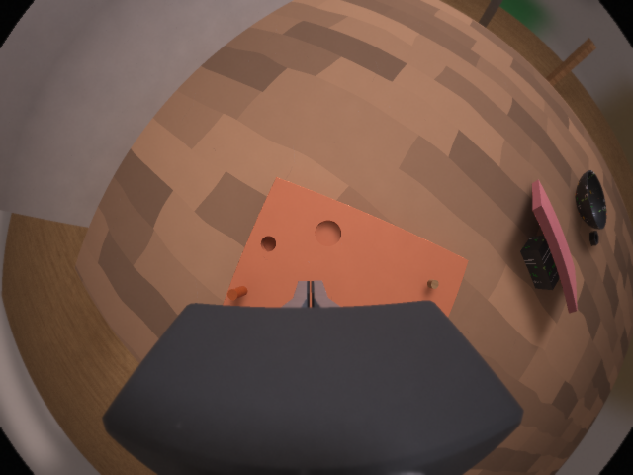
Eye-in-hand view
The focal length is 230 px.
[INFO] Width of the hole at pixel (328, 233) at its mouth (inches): 1
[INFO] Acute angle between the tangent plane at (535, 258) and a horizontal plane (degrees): 89
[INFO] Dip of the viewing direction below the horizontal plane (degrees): 84
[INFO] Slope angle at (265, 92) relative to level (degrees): 0
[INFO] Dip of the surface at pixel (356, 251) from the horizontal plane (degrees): 0
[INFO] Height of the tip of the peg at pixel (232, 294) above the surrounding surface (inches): 1
